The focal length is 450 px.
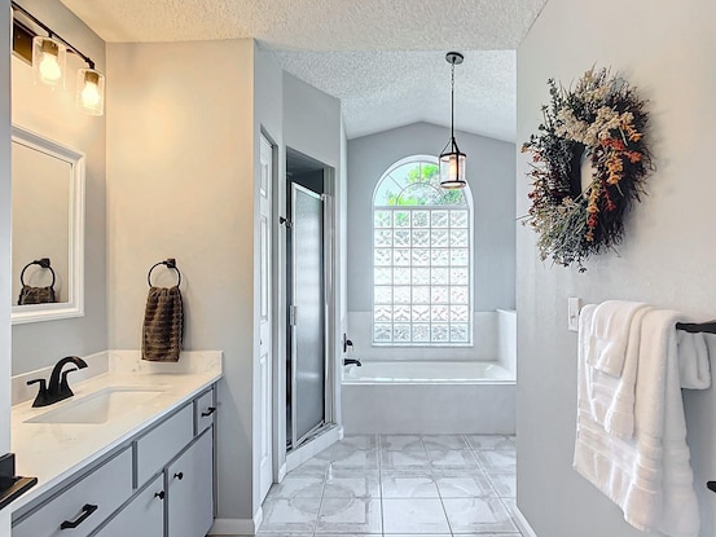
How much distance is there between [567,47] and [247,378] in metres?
2.14

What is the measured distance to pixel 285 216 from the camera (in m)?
3.21

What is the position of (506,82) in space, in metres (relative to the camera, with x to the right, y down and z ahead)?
(1.20, -1.50, 3.63)

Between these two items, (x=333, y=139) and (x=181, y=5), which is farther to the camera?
(x=333, y=139)

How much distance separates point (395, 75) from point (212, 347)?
97.2 inches

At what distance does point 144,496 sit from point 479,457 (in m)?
2.51

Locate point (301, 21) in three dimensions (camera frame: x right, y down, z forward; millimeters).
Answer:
(-276, -1204, 2226)

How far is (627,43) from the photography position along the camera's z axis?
4.56 ft

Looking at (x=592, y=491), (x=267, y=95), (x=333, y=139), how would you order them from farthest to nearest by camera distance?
1. (x=333, y=139)
2. (x=267, y=95)
3. (x=592, y=491)

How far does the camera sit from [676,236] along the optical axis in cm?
117

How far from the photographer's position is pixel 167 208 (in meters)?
2.43

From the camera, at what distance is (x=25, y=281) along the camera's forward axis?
1887 mm

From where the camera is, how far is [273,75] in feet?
9.14

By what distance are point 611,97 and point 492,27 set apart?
1087 millimetres

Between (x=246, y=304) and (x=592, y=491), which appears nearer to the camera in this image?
(x=592, y=491)

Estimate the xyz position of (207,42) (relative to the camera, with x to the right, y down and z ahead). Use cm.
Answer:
(-79, -119, 242)

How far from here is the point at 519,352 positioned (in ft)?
7.93

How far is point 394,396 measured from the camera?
390 cm

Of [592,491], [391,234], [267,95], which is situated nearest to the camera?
[592,491]

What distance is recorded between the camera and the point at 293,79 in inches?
126

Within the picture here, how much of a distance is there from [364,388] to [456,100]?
2758 millimetres

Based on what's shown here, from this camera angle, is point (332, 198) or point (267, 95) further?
point (332, 198)

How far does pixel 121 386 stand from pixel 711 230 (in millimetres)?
2352
